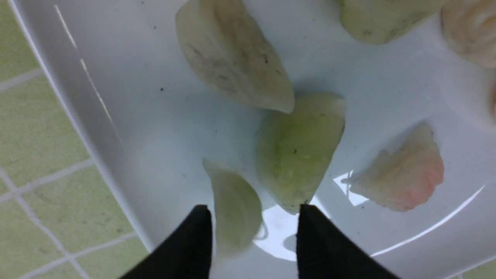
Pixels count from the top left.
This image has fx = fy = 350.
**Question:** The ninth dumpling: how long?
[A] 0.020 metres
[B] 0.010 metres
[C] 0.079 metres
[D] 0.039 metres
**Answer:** [D]

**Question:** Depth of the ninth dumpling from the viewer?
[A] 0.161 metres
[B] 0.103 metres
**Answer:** [A]

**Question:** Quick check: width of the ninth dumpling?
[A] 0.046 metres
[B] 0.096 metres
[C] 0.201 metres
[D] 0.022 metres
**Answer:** [D]

